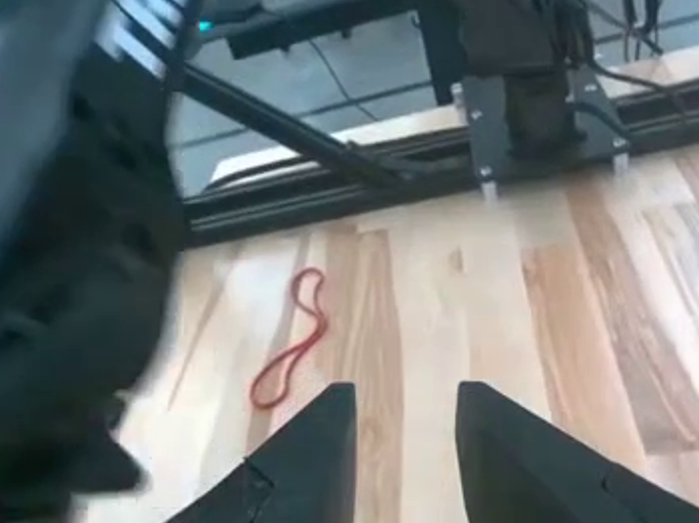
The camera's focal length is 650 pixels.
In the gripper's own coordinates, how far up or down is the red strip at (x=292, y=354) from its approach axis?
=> down 15.4 cm
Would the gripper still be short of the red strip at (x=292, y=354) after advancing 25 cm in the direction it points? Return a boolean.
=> true
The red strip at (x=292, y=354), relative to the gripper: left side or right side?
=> left
